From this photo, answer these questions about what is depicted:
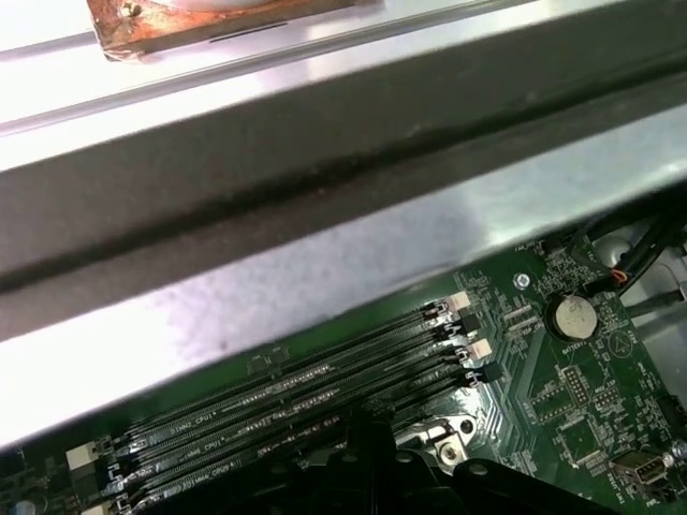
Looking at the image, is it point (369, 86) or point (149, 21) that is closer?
point (369, 86)

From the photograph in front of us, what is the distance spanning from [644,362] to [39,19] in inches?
13.64

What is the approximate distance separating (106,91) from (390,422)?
0.21m

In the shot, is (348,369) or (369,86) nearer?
(369,86)

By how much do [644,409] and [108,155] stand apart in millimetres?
235

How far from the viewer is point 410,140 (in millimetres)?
35

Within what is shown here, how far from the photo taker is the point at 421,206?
3.5 cm

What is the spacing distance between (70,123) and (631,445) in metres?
0.30

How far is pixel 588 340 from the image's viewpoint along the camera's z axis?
19.6 cm

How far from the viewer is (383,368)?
0.18 metres

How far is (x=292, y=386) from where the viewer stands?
173 millimetres

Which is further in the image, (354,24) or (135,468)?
(354,24)

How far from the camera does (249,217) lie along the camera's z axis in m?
0.03

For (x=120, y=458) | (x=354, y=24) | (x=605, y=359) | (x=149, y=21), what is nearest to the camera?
(x=120, y=458)

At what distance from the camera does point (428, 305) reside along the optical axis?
0.18 metres

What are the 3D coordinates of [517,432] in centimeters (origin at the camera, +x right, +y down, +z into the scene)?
(7.6, 7.3, 18.2)

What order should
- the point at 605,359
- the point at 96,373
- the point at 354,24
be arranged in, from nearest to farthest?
the point at 96,373
the point at 605,359
the point at 354,24

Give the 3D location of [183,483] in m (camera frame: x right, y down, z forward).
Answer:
(-0.061, 0.084, 0.161)

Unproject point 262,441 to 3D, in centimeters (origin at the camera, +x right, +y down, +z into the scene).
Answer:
(-3.1, 7.0, 16.7)

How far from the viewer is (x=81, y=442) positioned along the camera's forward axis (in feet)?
0.53

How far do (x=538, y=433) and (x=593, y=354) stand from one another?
0.150 ft

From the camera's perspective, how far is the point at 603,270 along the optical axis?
7.94 inches

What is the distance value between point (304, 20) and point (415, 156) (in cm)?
24.3
